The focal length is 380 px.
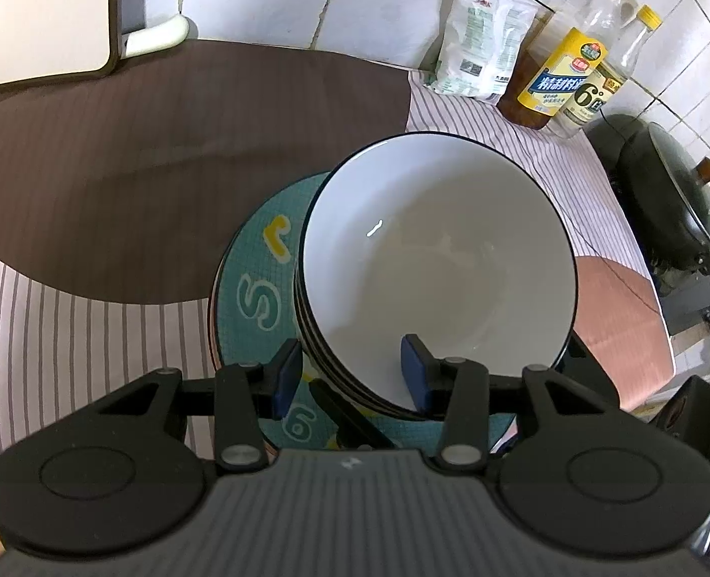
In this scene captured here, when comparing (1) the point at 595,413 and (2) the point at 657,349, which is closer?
(1) the point at 595,413

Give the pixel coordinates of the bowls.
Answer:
[438,269]

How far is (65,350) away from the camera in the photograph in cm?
17.0

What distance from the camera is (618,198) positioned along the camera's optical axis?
17.27 inches

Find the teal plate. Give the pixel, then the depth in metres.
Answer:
(254, 291), 0.183 metres

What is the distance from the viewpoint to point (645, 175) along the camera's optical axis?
15.12 inches

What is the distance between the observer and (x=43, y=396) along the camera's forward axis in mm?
155

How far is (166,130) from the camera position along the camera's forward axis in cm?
23.9

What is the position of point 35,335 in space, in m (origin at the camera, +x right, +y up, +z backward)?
(-0.192, -0.030, -0.165)

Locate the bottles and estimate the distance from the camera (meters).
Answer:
[565, 73], 0.308 meters

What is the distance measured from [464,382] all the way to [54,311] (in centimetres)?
22.5

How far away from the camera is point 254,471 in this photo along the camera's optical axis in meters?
0.060

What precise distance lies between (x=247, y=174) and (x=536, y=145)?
12.75 inches

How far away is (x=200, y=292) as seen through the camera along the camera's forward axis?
0.210 metres

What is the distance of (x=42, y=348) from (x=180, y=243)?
0.113m

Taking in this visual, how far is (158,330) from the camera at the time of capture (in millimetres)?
192

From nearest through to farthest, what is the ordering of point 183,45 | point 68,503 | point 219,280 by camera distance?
point 68,503, point 219,280, point 183,45

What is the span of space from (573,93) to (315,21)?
1.022 feet

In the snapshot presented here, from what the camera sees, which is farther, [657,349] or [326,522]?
[657,349]

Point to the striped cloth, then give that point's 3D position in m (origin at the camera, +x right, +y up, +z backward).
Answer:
[42, 310], at (-0.190, -0.016, -0.172)

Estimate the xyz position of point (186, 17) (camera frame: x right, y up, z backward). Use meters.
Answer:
(-0.152, 0.245, -0.252)
